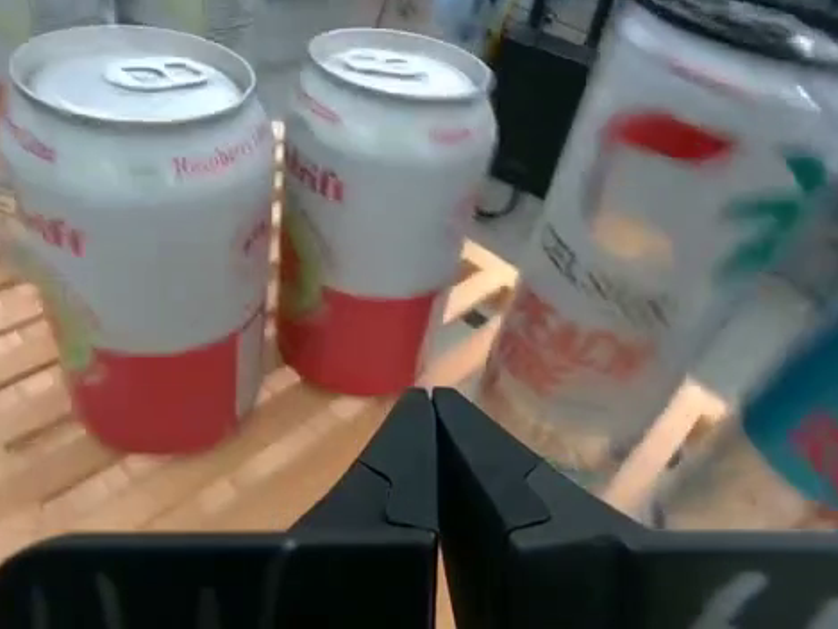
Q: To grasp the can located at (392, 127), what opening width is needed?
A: 2.3 in
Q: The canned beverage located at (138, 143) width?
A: 2.4 in
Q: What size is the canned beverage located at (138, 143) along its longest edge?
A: 5.2 in
